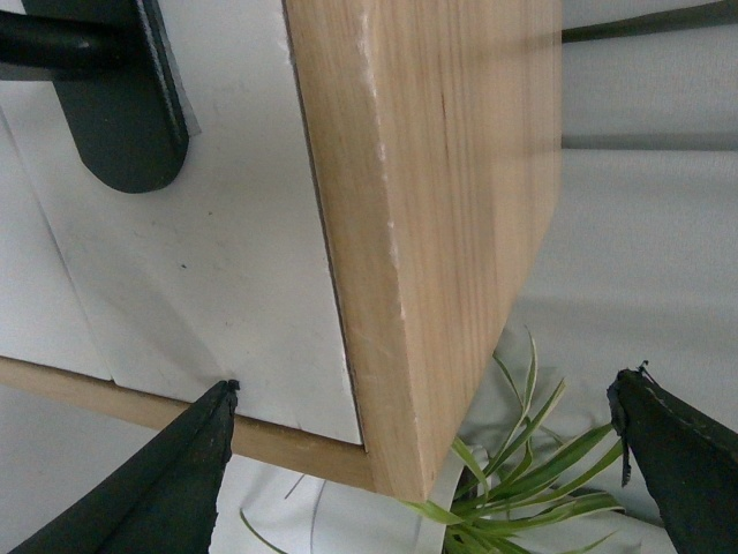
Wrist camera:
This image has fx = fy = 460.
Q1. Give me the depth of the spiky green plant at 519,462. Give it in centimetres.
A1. Approx. 45.2 cm.

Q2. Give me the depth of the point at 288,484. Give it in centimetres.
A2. Approx. 39.7 cm.

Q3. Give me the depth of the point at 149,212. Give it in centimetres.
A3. Approx. 8.8 cm.

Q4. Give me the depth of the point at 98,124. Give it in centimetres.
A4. Approx. 8.0 cm.

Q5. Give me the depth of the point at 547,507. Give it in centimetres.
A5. Approx. 44.8 cm.

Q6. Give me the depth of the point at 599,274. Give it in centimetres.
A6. Approx. 36.5 cm.

